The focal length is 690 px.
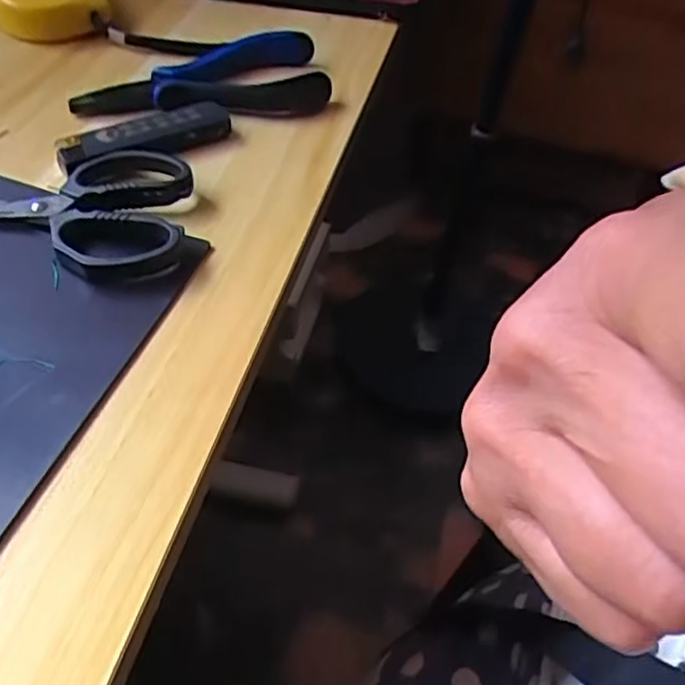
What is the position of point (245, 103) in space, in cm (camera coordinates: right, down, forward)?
(-4.7, -11.5, 33.4)

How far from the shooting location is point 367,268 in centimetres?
150.6

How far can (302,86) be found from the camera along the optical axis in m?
0.347

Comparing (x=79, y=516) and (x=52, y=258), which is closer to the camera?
(x=79, y=516)

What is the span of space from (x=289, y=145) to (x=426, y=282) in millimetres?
1155

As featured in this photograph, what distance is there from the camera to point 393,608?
99.8cm

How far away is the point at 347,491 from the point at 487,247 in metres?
0.639

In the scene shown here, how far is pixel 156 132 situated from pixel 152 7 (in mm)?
171

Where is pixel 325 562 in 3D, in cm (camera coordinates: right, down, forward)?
(-2.7, 34.3, 106.5)

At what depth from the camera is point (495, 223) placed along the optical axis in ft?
4.907

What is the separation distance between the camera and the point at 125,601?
0.601ft

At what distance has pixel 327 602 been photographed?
1.010m

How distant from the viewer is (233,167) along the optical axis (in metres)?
0.310

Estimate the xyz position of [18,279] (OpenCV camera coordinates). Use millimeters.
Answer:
(-120, -23, 252)

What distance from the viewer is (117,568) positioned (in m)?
0.188

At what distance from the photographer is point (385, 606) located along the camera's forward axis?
1.005 meters

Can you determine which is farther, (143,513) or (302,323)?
(302,323)

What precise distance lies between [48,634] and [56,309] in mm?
116

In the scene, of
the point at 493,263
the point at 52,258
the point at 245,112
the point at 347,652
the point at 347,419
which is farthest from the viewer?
the point at 493,263

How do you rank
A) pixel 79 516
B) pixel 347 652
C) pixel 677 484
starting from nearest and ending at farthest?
pixel 677 484 < pixel 79 516 < pixel 347 652

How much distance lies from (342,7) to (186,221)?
0.695ft

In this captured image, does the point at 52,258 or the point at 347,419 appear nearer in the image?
the point at 52,258

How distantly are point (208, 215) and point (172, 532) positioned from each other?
14.0 centimetres
